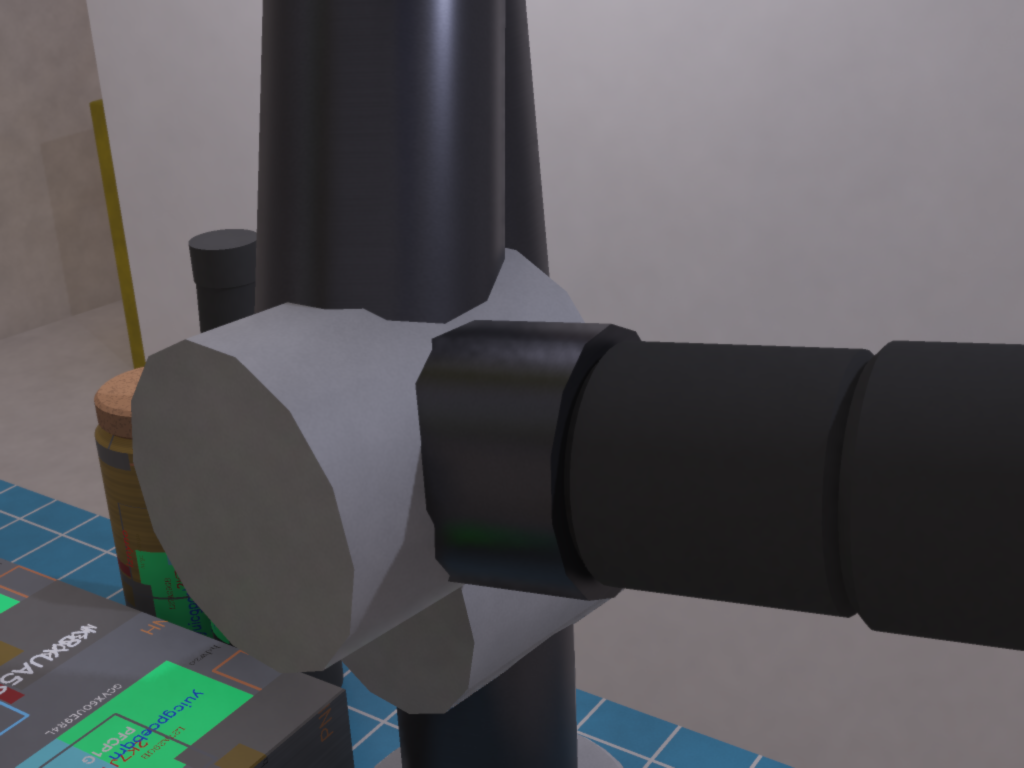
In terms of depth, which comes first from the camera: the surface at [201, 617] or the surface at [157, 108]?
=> the surface at [201, 617]
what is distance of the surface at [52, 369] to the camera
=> 119.7 inches
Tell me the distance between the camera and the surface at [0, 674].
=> 23.1 inches
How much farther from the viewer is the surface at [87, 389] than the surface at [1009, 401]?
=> 104.9 inches
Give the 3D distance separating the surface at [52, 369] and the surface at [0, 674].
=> 102.0 inches
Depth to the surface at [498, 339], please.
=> 12.8 inches
